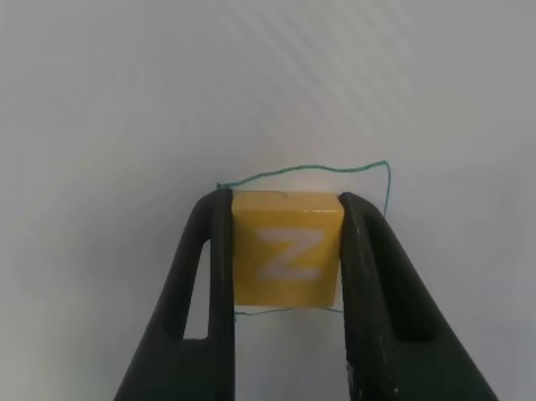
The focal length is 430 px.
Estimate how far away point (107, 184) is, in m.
0.118
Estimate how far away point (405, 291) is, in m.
0.091
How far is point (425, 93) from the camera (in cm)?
11.1
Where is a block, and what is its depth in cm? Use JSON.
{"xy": [286, 222], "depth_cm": 11.2}
